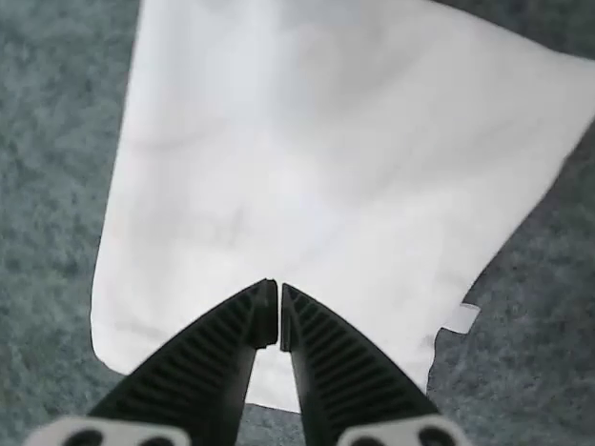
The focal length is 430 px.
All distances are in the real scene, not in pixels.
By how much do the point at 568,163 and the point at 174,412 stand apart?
0.167m

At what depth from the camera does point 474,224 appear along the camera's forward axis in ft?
0.590

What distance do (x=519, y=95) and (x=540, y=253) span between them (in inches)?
2.71

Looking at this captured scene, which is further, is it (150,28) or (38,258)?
(38,258)

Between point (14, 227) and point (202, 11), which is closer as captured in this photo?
point (202, 11)

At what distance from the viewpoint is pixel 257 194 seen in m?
0.181

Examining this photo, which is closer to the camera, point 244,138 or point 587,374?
point 244,138

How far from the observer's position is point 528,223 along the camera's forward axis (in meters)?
0.178

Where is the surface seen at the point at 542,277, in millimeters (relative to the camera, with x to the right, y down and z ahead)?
(108, 24, 187)

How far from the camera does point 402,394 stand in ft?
0.284

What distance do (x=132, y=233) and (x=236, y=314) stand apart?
9.8 cm

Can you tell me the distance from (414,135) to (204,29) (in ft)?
0.289

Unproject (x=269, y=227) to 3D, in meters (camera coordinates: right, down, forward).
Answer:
(-0.012, 0.002, 0.187)

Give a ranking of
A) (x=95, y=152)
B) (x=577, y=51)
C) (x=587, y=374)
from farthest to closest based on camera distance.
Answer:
(x=587, y=374)
(x=95, y=152)
(x=577, y=51)

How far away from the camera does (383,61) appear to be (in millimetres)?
158

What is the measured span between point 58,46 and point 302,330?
142 millimetres

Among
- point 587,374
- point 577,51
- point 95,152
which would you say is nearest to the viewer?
point 577,51

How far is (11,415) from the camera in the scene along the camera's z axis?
0.241m

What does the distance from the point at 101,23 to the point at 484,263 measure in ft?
0.593

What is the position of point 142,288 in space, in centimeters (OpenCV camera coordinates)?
(-7.2, 3.0, 20.2)

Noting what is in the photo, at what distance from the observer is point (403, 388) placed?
0.289ft

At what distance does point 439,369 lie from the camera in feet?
0.687

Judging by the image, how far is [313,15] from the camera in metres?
0.154
